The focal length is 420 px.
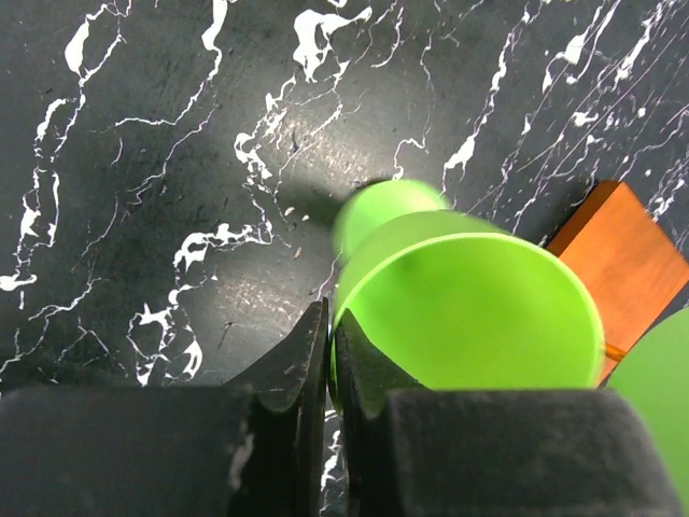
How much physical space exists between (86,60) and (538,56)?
11.26 inches

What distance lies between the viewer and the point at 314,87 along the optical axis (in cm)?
26.0

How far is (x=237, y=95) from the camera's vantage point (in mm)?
251

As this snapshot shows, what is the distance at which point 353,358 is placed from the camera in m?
0.096

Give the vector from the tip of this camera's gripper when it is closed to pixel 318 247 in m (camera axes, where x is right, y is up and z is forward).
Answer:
(-0.011, 0.029, 0.136)

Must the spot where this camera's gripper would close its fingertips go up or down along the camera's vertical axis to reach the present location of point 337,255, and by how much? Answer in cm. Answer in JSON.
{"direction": "up", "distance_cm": 2.3}

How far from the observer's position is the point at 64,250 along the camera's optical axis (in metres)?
0.248

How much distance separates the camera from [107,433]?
0.104 feet

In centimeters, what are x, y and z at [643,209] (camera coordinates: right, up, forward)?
(23.3, 4.0, 31.7)

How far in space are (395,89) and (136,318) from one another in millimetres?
222

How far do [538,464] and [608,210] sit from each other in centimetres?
34.1

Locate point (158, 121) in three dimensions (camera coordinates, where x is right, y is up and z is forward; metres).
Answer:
(-0.103, 0.082, 0.244)

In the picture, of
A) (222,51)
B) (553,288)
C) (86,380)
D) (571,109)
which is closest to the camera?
(553,288)

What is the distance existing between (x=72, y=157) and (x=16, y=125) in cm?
3.1

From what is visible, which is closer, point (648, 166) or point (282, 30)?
point (282, 30)

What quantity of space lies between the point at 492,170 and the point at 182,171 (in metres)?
0.211

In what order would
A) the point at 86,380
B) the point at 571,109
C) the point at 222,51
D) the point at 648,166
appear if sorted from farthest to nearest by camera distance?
the point at 648,166
the point at 571,109
the point at 86,380
the point at 222,51

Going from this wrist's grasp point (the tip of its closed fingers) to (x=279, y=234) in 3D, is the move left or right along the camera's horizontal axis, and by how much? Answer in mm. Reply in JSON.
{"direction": "left", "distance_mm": 36}

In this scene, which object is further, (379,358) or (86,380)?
(86,380)

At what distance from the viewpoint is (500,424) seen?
3.2cm

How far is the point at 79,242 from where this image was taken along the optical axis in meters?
0.249

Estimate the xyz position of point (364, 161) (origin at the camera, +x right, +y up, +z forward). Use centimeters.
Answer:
(1.8, 6.6, 27.9)

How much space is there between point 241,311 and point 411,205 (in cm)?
13.3

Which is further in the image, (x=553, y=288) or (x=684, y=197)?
(x=684, y=197)

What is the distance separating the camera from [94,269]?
255 mm

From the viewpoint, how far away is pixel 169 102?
9.56 inches

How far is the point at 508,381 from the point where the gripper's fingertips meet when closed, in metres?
0.068
